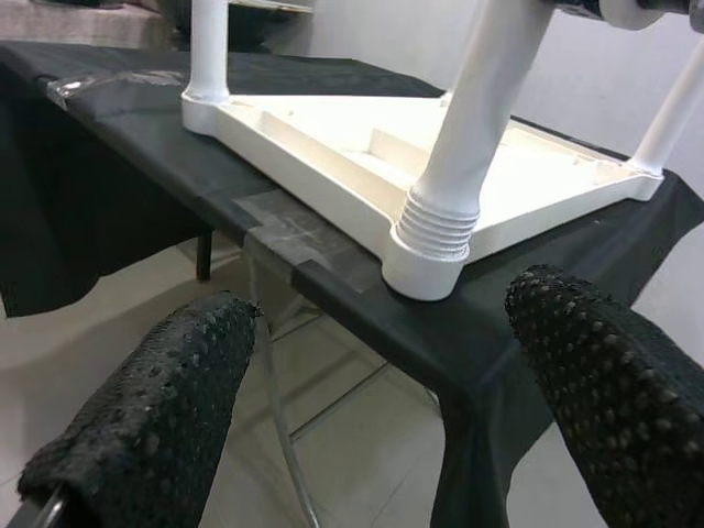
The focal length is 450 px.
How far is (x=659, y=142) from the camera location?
64.1cm

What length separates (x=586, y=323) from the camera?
3.00 inches

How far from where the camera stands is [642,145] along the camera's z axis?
2.182 feet

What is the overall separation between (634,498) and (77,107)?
59.4cm

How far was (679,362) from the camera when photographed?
0.214 feet

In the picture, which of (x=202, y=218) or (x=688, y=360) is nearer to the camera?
(x=688, y=360)

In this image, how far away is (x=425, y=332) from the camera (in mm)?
262

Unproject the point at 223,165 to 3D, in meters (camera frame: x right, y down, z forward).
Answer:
(-0.128, -0.091, 0.422)

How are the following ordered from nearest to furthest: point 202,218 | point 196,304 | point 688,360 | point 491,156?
point 688,360
point 196,304
point 491,156
point 202,218

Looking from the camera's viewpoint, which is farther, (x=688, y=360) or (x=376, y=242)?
(x=376, y=242)

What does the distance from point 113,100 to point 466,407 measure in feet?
1.683

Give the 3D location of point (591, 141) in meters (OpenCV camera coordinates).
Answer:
(0.482, -0.251, 0.933)

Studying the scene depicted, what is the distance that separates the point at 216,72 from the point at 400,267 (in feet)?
1.073

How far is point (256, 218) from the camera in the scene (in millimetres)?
350

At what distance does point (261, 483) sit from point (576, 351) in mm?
917

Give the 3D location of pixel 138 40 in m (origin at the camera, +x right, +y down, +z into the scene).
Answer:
(-0.613, -0.615, 1.235)

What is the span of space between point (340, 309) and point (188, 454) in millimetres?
221

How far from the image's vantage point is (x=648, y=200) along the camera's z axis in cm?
62.0

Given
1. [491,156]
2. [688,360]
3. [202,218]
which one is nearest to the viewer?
[688,360]

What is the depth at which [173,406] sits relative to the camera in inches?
2.48

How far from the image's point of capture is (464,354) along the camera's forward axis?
0.825ft

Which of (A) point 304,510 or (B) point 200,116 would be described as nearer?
(B) point 200,116

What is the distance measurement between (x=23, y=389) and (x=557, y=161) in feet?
3.589
